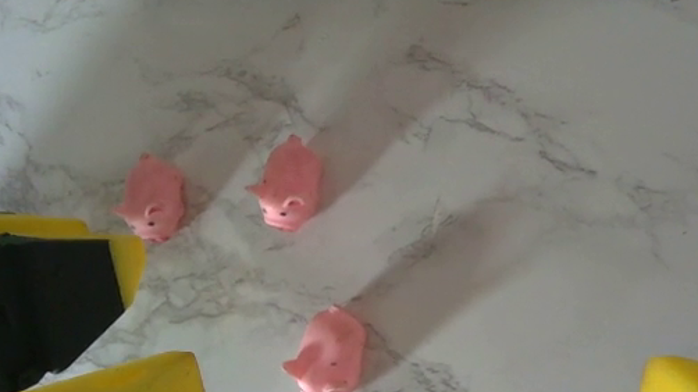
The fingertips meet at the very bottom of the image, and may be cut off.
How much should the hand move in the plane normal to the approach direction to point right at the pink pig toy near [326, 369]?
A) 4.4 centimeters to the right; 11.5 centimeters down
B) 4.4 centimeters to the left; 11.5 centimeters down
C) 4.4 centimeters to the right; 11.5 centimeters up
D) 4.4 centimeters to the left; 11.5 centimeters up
B
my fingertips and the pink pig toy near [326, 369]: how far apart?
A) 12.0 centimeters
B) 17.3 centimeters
B
